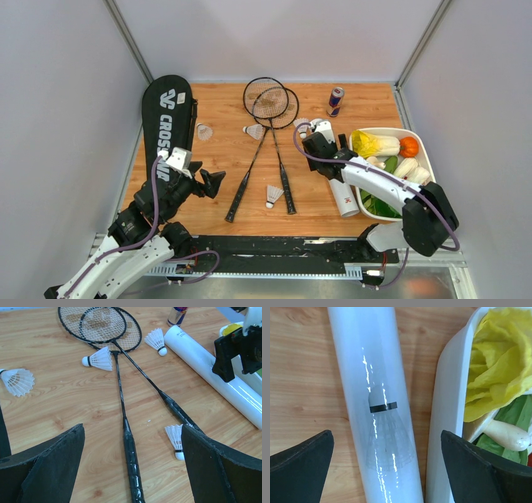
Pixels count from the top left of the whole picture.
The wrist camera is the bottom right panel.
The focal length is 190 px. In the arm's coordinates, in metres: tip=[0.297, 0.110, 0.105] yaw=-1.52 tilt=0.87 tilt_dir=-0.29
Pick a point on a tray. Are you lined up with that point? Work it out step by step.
Tray: at (443, 395)
Spot straight below the gripper: (369, 428)
Error right in the picture: about 0.093 m
Error up in the picture: about 0.031 m
Picture right, in the arm's axes = (cos(yaw), sin(yaw)) = (cos(-1.52), sin(-1.52)) = (0.051, -0.999)
Picture up, in the arm's axes = (-sin(yaw), cos(yaw)) = (0.999, 0.051)
Move = error right * picture right + error up * picture up = 0.093 * (0.051, -0.999) + 0.031 * (0.999, 0.051) = (0.036, -0.091) m
New position = tip + move = (0.297, 0.110) + (0.036, -0.091) = (0.333, 0.019) m
Distance to move = sqrt(0.036^2 + (-0.091)^2) = 0.098 m
Lined up (within 0.02 m)? 0.098 >= 0.02, so no
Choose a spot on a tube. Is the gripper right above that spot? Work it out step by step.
Tube: at (379, 359)
Spot straight below the gripper: (369, 428)
Error right in the picture: about 0.008 m
Error up in the picture: about 0.064 m
Picture right, in the arm's axes = (cos(yaw), sin(yaw)) = (cos(-1.52), sin(-1.52)) = (0.051, -0.999)
Picture up, in the arm's axes = (-sin(yaw), cos(yaw)) = (0.999, 0.051)
Move = error right * picture right + error up * picture up = 0.008 * (0.051, -0.999) + 0.064 * (0.999, 0.051) = (0.064, -0.005) m
New position = tip + move = (0.297, 0.110) + (0.064, -0.005) = (0.361, 0.105) m
Distance to move = sqrt(0.064^2 + (-0.005)^2) = 0.064 m
Lined up (within 0.02 m)? 0.064 >= 0.02, so no
